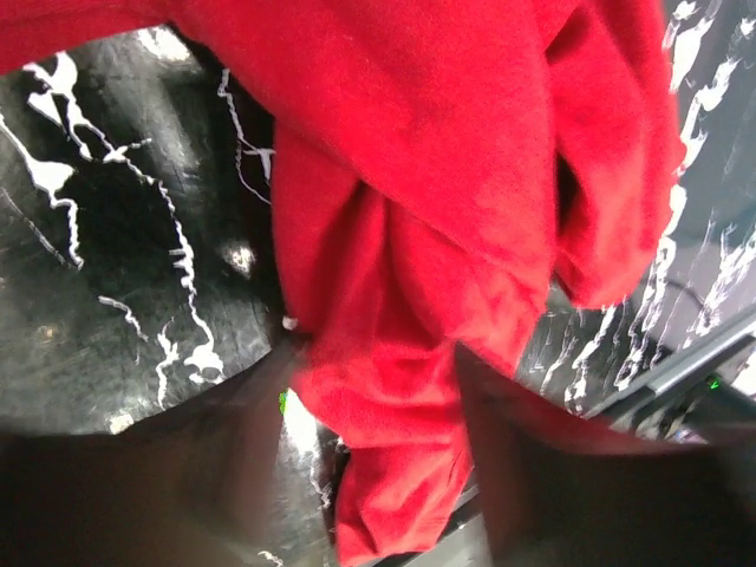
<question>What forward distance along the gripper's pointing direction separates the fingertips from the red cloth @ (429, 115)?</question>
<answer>Approximately 1.3 cm.</answer>
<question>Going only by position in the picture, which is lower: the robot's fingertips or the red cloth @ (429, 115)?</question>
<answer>The robot's fingertips are lower in the picture.</answer>
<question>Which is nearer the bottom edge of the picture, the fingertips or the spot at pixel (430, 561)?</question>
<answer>The spot at pixel (430, 561) is nearer the bottom of the picture than the fingertips.</answer>
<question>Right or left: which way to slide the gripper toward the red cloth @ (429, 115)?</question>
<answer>Right, as far as I can tell.</answer>
